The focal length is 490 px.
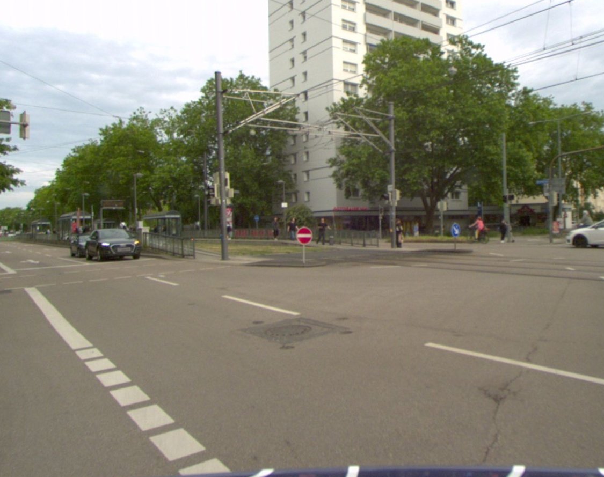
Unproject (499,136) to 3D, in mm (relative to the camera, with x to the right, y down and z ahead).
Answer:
(19538, -10017, 45637)

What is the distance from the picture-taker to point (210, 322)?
9059mm

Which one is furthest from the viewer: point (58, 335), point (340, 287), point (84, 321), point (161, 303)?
point (340, 287)

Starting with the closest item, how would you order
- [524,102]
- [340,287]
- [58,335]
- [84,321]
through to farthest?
[58,335]
[84,321]
[340,287]
[524,102]

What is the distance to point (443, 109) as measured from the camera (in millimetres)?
45188

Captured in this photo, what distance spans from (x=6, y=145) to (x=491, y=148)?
36789 mm

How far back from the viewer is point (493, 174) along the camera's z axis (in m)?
48.4

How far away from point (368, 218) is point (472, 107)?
2476 centimetres

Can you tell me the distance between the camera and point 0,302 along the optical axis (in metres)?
13.0

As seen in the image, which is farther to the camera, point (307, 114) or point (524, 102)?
point (307, 114)

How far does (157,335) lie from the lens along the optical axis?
835 cm

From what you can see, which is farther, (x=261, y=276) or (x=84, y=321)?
(x=261, y=276)

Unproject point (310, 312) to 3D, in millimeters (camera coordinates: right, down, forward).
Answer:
(226, 1375, 9307)

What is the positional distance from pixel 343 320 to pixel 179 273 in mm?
10449

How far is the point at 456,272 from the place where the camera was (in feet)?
46.1

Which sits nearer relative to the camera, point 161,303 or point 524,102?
point 161,303

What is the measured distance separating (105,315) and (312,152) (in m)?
57.9

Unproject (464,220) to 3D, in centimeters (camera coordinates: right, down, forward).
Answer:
(2617, -294, 7500)

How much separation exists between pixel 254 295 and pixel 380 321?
4193 millimetres

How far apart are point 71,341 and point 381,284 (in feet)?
23.2

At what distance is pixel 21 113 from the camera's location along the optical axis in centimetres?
1675

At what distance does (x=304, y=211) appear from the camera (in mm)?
57749

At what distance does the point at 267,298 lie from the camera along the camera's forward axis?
1118 cm
